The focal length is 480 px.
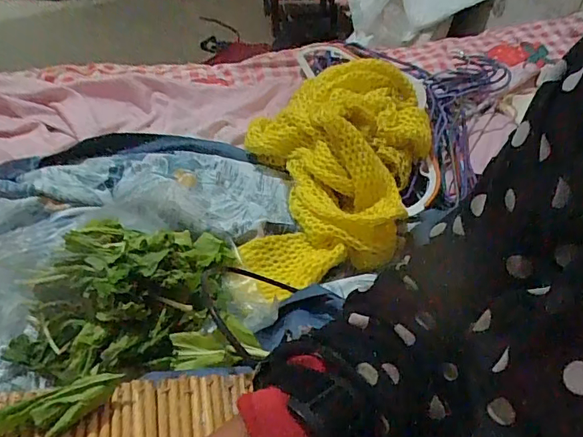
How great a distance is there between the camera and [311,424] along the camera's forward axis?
227 millimetres

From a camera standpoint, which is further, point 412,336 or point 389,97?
point 389,97

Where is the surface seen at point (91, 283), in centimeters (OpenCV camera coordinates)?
(-16.4, 5.4, 40.6)

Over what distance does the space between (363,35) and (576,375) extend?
1.768 metres

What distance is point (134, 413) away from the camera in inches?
10.95

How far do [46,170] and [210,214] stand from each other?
0.212 meters

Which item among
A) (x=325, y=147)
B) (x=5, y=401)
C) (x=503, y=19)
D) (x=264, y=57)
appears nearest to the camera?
(x=5, y=401)

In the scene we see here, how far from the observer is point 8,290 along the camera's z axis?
0.471m

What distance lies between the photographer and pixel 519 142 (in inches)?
8.84

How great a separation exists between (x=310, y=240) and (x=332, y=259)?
0.042m

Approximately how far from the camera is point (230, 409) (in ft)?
0.953

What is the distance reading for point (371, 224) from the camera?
471 millimetres

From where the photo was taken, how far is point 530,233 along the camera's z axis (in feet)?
0.709

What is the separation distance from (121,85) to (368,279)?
0.506 meters

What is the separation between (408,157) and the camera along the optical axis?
1.941 feet

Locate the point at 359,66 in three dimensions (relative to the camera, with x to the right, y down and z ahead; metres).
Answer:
(0.091, -0.202, 0.641)

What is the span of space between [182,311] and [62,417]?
0.150m

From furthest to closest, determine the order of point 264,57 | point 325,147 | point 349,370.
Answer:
point 264,57 > point 325,147 > point 349,370

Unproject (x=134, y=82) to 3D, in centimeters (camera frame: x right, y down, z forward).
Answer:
(-23.7, -20.6, 75.7)

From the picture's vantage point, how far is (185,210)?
0.515 metres

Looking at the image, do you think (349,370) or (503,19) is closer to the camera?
(349,370)

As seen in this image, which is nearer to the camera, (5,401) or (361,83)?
(5,401)

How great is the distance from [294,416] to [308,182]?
35.9 centimetres
